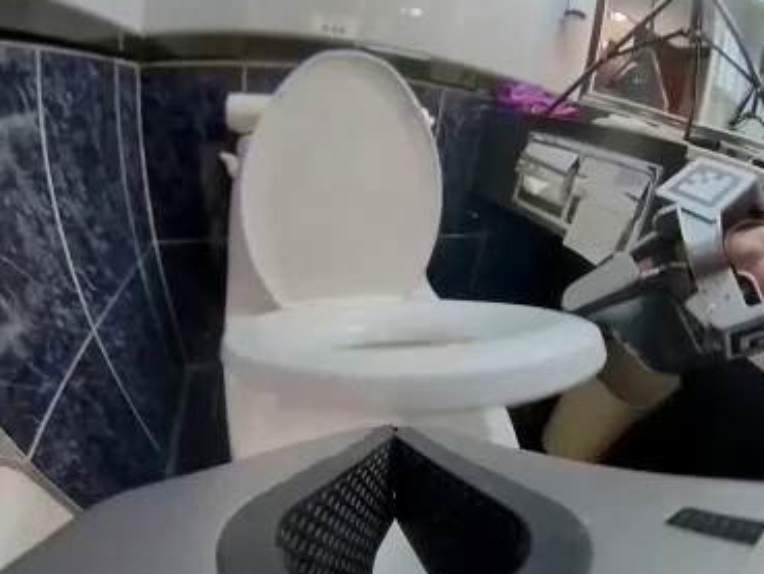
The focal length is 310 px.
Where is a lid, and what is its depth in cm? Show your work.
Location: (340, 175)
Edges: (240, 183), (437, 169)
Apparent span = √((437 − 240)² + (183 − 169)²) = 197 px
True span ≈ 34.1 cm
Depth = focal length × true span ÷ apparent span = 310 × 34.1 ÷ 197 = 53.7 cm
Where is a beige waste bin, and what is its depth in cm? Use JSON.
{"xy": [601, 407], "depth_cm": 58.7}
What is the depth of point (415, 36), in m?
0.620
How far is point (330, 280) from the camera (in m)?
0.555
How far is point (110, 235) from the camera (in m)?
0.441
